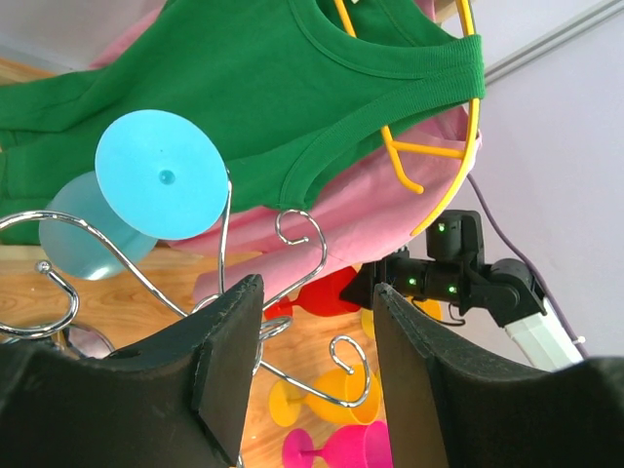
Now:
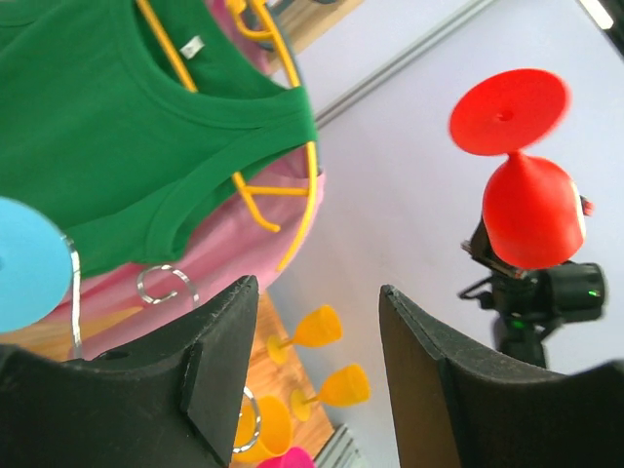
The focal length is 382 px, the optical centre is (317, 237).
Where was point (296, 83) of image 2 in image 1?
[471, 31]
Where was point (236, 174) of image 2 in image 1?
[386, 127]
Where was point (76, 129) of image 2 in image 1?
[235, 71]
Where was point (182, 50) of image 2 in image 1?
out of view
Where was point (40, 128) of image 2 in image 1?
[204, 68]
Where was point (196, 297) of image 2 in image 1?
[325, 247]
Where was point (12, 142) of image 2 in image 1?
[179, 81]
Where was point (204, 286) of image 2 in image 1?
[330, 239]
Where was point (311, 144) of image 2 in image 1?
[476, 102]
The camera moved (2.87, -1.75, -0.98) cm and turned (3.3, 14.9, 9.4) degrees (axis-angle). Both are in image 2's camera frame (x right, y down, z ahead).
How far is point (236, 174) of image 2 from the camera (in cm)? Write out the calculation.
In image 1: (386, 127)
Lens distortion: small
Without the rotation = (386, 127) rotated by (-3.3, -14.9, -9.4) degrees = (269, 150)
Disparity in x = 269 - 236 = 33 px
Pixels from centre = 269 - 317 = -48 px
Depth = (focal length * move right - pixels from centre * move ahead) / disparity = (382 * 2.87 - (-48) * (-0.98)) / 33 = (1096.34 - 47.04) / 33 = 1049.3 / 33 = 31.8 cm
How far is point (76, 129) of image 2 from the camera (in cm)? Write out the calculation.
In image 1: (235, 71)
Lens distortion: small
Without the rotation = (235, 71) rotated by (-3.3, -14.9, -9.4) degrees = (98, 106)
Disparity in y = 106 - 129 = -23 px
Pixels from centre = 106 - 237 = -131 px
Depth = (focal length * move down - pixels from centre * move ahead) / disparity = (382 * (-1.75) - (-131) * (-0.98)) / (-23) = (-668.5 - 128.38) / (-23) = -796.88 / (-23) = 34.6 cm
